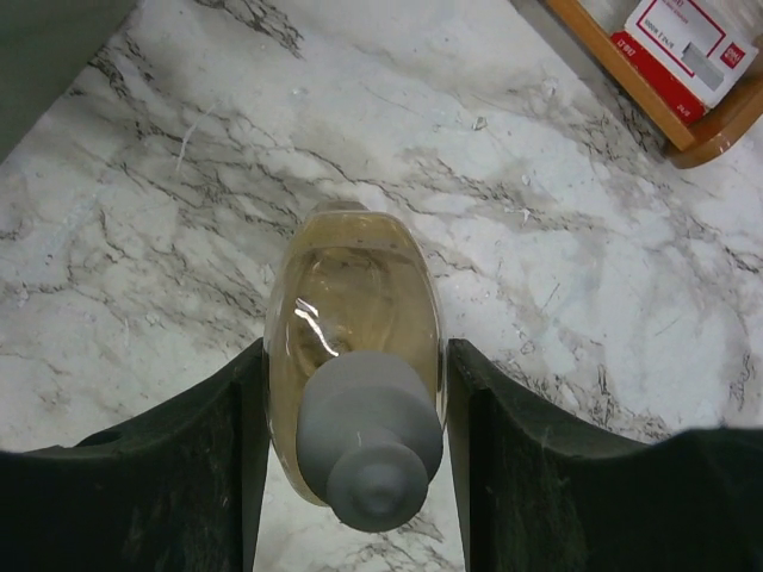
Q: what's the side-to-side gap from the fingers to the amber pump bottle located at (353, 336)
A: left 0.2 cm
